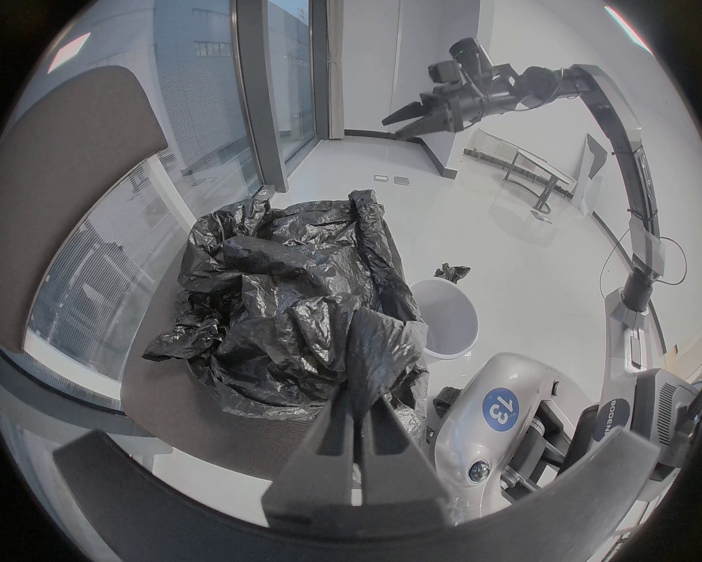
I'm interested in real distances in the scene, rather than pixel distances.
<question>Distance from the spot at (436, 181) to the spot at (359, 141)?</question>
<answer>1.26 m</answer>
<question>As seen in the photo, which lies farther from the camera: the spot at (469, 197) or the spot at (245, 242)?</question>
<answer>Probably the spot at (469, 197).</answer>
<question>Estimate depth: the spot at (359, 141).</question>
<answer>2.06 m or so.</answer>
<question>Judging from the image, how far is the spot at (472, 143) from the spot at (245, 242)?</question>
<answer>About 3.20 m, straight-line.</answer>
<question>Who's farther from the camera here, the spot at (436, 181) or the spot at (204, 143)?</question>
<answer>I'd go with the spot at (436, 181).</answer>
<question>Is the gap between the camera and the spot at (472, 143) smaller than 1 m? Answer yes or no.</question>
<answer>No</answer>
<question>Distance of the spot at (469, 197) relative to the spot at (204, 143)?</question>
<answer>It's about 1.79 m.</answer>
